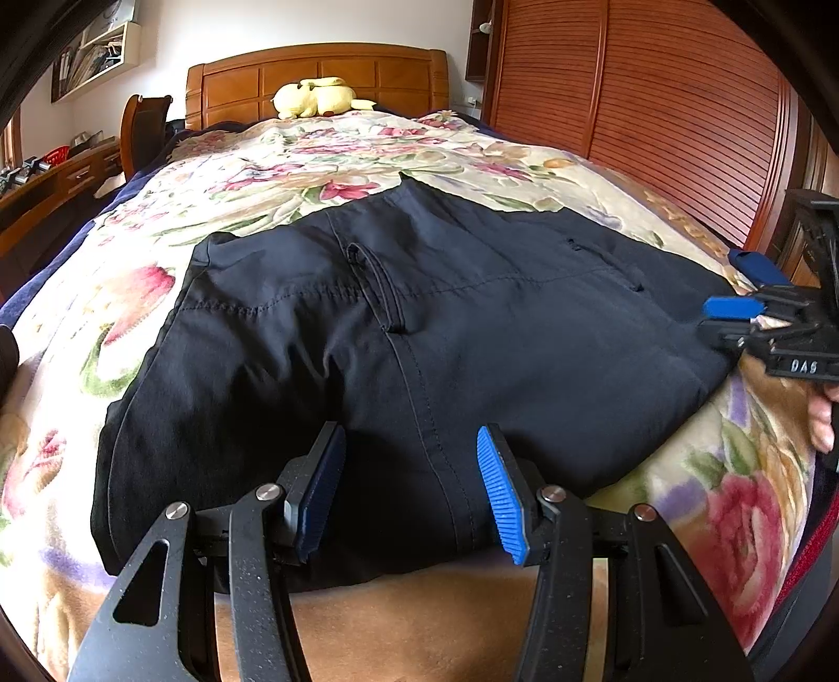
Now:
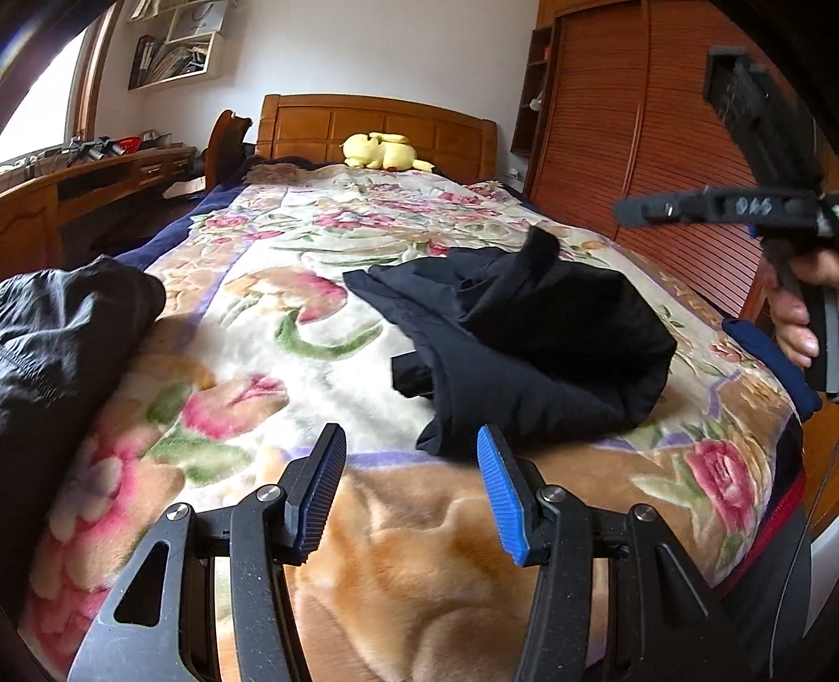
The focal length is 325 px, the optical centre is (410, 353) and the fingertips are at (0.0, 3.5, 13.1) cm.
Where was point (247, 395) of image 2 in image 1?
[34, 464]
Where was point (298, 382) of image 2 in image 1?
[78, 438]
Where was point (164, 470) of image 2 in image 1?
out of view
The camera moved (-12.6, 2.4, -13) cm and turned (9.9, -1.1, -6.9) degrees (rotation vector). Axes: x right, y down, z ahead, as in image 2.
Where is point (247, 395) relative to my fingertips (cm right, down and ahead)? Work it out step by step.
Same point in image 1: (34, 464)
Lens distortion: too large to triangulate
Depth ≈ 20.7 cm
Right of the camera ≈ -11.5 cm
Down from the camera ≈ 3.0 cm
From the fingertips = (right, down, depth) - fingertips = (-11.5, 3.0, 20.7) - (0.0, 3.5, 13.1) = (-11.5, -0.5, 7.6) cm
Between the fingers? no
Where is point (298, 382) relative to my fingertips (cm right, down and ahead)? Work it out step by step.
Same point in image 1: (78, 438)
Lens distortion: too large to triangulate
Depth ≈ 23.1 cm
Right of the camera ≈ -8.3 cm
Down from the camera ≈ 2.2 cm
From the fingertips = (right, down, depth) - fingertips = (-8.3, 2.2, 23.1) - (0.0, 3.5, 13.1) = (-8.3, -1.3, 10.0) cm
Between the fingers? no
